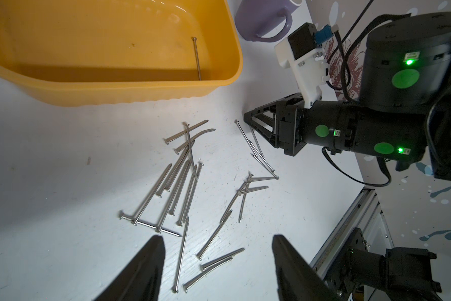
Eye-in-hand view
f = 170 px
Operator: Tell me the sideways distance I'd have to cover to line up with the purple mug at <262, 12>. Round it. Reply in plain English.
Robot: It's 3 inches right.
Operator: What 3D move, in the hand's own frame, puts the fingertips on the shallow yellow plastic storage box at <81, 50>? Round it. Reply in plain English.
Robot: I'd say 6 inches left, 4 inches up and 6 inches forward.
Operator: Distance from the jaw tips to the purple mug at <262, 12> along the approach axis? Round it. Reply in plain English.
Robot: About 12 inches along the axis.
Operator: How far is the purple mug at <262, 12> from the tool's pointing line, up or down, in the wrist camera image? Round it. Reply in plain English.
Robot: That's 6 inches up, gripper frame.
